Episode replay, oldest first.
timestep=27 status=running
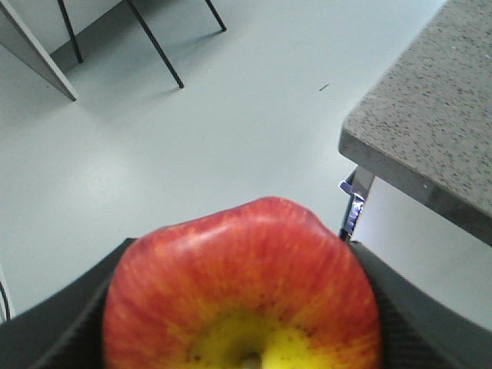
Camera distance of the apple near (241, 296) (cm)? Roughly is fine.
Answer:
8 centimeters
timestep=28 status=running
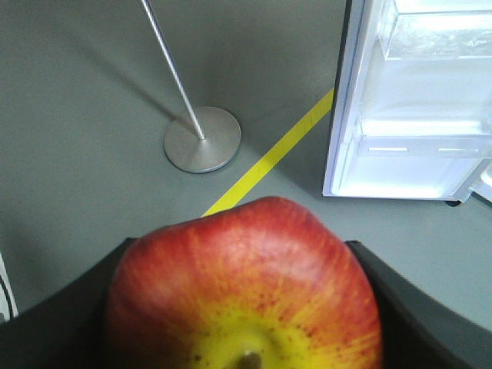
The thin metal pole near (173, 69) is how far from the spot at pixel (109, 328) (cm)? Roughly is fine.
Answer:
104 centimeters
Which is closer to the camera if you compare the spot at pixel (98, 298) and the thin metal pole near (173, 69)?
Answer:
the spot at pixel (98, 298)
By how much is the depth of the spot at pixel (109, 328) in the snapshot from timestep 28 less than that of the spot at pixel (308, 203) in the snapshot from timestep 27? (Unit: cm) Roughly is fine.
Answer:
108 centimeters
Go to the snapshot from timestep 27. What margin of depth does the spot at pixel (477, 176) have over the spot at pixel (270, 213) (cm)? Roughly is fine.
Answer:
21 centimeters
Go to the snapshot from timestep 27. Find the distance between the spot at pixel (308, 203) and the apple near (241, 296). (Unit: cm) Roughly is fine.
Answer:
110 centimeters
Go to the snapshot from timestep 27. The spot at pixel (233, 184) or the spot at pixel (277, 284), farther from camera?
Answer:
the spot at pixel (233, 184)
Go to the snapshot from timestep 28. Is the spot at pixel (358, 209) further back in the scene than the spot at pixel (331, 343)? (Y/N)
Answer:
Y
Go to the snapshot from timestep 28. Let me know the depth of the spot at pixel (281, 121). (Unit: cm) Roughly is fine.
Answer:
135 centimeters
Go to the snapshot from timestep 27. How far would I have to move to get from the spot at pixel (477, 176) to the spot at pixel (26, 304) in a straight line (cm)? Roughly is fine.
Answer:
124 centimeters
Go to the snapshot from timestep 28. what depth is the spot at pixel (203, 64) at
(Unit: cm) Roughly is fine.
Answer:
155 centimeters
